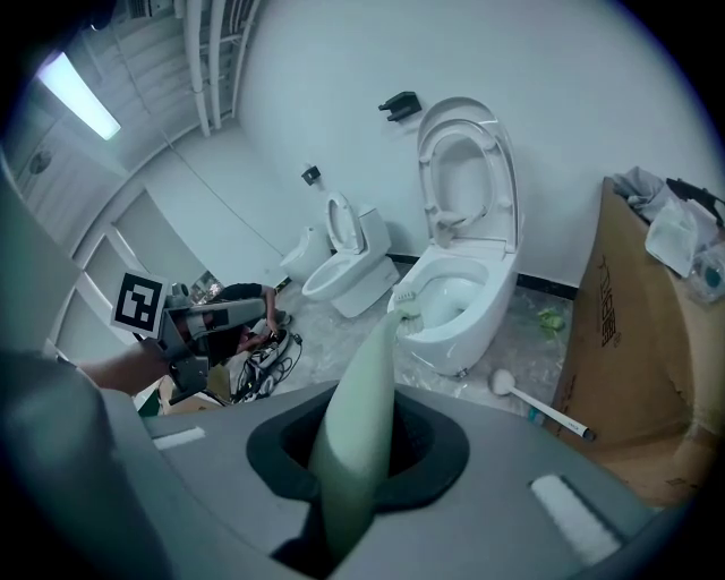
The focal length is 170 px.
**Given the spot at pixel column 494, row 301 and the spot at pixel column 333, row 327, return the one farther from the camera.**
The spot at pixel column 333, row 327.

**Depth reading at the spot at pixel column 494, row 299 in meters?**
Roughly 0.435 m.

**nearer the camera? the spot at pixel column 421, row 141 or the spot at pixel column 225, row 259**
The spot at pixel column 421, row 141.

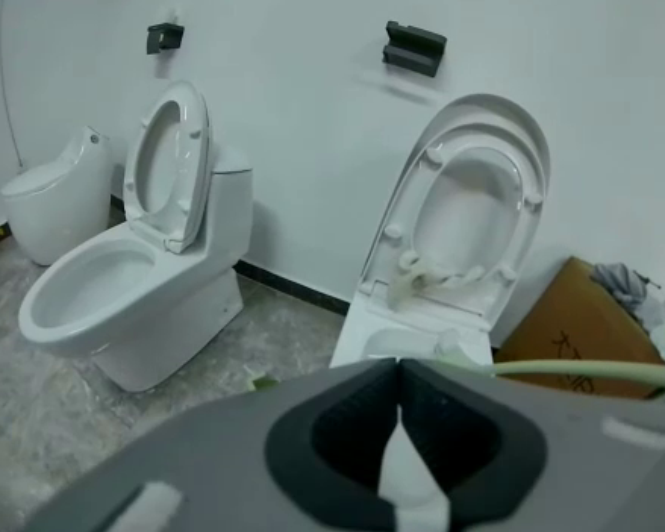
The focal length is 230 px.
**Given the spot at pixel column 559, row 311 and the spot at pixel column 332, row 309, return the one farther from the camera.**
The spot at pixel column 332, row 309.

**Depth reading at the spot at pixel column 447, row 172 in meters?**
Roughly 0.465 m.

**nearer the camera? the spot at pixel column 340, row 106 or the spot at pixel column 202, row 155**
The spot at pixel column 202, row 155.

